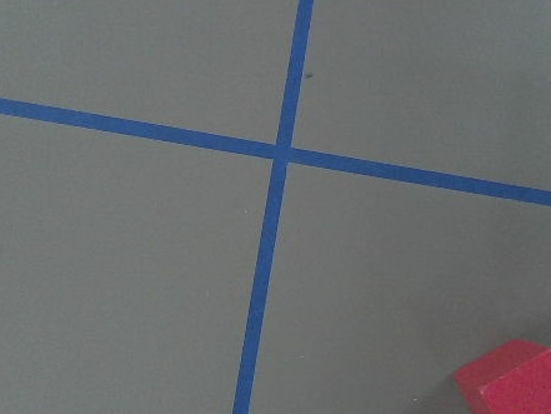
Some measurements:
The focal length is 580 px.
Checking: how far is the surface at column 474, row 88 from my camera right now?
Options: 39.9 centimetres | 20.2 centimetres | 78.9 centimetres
39.9 centimetres

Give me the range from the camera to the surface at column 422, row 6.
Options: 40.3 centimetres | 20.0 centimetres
40.3 centimetres

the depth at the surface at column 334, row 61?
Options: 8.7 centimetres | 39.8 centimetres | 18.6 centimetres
39.8 centimetres

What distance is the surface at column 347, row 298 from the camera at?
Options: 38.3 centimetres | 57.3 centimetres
38.3 centimetres

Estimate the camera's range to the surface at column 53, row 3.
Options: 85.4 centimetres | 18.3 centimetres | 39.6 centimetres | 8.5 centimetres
39.6 centimetres

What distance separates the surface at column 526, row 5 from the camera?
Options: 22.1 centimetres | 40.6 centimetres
40.6 centimetres

